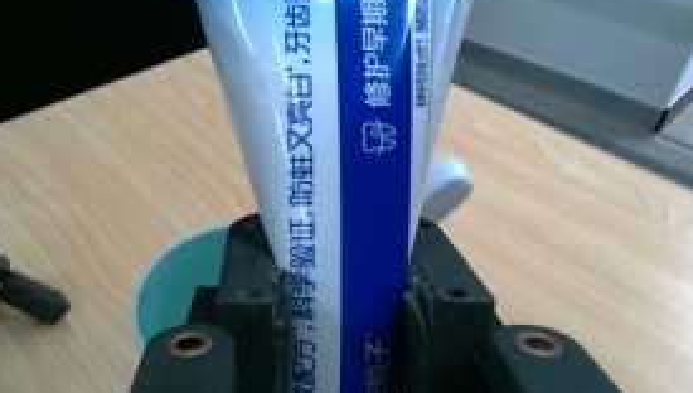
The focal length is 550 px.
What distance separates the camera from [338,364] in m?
0.08

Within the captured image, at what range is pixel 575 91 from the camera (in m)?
1.62

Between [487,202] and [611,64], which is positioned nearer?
[487,202]

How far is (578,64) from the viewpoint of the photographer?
1605 millimetres

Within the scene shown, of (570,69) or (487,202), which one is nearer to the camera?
(487,202)

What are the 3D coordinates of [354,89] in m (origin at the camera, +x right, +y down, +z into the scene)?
(0.001, -0.014, 0.075)

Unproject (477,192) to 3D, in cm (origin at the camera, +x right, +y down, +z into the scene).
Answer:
(9.8, -0.2, 43.1)

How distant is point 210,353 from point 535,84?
1763 millimetres

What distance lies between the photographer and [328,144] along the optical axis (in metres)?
0.08

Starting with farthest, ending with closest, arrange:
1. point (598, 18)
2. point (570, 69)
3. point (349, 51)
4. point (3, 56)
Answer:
1. point (570, 69)
2. point (598, 18)
3. point (3, 56)
4. point (349, 51)

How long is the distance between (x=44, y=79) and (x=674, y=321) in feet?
2.83

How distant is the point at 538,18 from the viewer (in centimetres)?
162.2

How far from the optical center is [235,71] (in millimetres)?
77

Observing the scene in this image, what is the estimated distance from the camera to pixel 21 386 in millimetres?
284

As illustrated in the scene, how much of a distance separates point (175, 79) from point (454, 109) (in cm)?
27.8

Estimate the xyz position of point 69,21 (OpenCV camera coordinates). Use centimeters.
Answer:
(-42.7, -27.1, 81.1)

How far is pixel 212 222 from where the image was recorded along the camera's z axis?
0.39 meters

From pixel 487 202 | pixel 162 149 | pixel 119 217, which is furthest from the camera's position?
pixel 162 149

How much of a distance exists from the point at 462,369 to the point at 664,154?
1.65 m

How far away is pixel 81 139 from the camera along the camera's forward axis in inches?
18.34

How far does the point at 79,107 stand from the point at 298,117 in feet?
1.66

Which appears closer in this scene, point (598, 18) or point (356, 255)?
point (356, 255)
